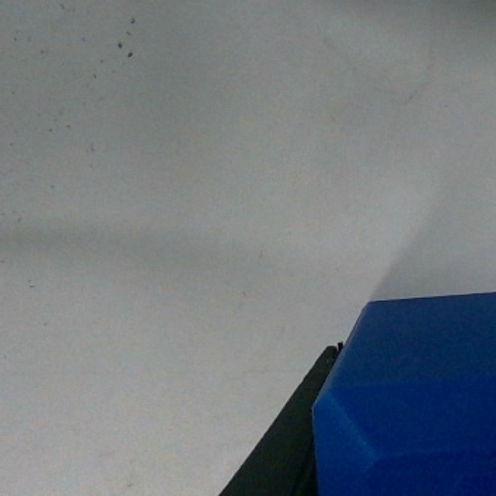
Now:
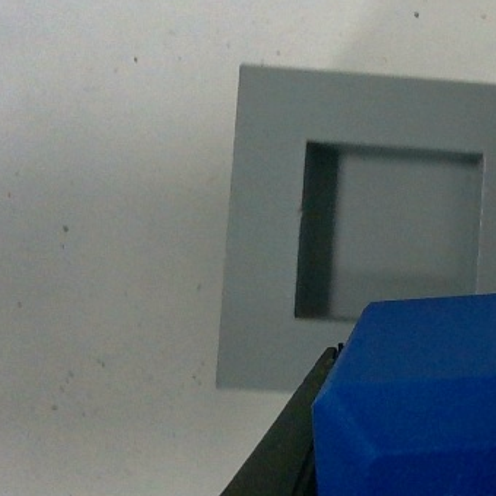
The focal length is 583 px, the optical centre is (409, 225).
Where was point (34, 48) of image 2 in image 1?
out of view
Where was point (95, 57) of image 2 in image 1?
out of view
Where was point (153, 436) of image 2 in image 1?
[55, 140]
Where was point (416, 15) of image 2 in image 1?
out of view
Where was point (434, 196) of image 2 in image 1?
out of view
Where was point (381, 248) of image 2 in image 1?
out of view
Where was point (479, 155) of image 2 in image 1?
out of view
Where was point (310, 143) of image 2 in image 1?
out of view
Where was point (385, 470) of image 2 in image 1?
on the gripper
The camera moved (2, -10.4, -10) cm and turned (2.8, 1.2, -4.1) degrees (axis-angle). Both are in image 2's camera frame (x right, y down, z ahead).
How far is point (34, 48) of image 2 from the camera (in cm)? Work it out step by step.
Match in image 1: out of view, so can't triangulate
Estimated depth ≈ 23.7 cm
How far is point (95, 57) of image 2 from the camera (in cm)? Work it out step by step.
Match in image 1: out of view, so can't triangulate
Estimated depth ≈ 23.7 cm
